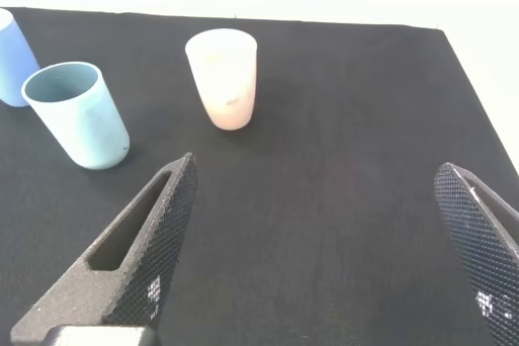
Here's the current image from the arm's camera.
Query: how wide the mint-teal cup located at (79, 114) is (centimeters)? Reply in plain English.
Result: The estimated width of the mint-teal cup located at (79, 114) is 7.1 centimetres.
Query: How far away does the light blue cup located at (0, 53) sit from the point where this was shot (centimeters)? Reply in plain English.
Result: Looking through the camera, the light blue cup located at (0, 53) is about 38.6 centimetres away.
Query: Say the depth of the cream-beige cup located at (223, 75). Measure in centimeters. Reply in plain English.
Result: The cream-beige cup located at (223, 75) sits 35.7 centimetres from the camera.
